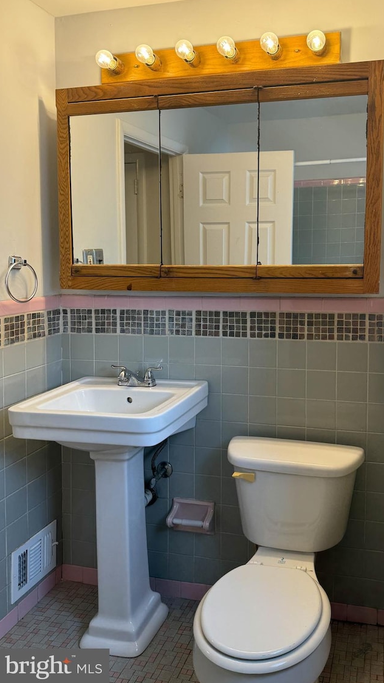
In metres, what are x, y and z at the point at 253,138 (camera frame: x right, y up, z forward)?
(0.21, 0.70, 2.14)

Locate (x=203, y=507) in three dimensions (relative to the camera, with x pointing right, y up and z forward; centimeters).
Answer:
(4, -65, 246)

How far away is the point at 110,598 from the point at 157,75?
1.89 metres

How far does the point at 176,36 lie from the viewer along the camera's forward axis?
2.28m

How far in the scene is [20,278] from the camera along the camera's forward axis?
89.7 inches

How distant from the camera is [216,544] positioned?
2458 mm

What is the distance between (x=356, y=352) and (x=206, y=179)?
81 centimetres

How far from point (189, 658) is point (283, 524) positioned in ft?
1.87

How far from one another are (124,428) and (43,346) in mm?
713

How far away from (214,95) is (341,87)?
1.41 ft

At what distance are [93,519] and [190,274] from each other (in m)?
1.12

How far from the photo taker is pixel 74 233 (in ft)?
7.81

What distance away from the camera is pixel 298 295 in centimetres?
226

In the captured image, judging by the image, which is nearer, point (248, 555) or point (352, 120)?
point (352, 120)

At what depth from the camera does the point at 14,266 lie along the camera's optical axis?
2.20 meters

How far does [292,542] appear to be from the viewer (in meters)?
2.09

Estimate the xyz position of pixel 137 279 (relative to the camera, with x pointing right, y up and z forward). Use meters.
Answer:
(-0.21, 0.23, 2.33)

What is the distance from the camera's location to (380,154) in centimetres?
202

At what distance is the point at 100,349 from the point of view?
254cm

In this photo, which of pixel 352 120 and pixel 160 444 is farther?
pixel 160 444

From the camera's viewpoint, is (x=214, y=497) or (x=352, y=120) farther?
(x=214, y=497)
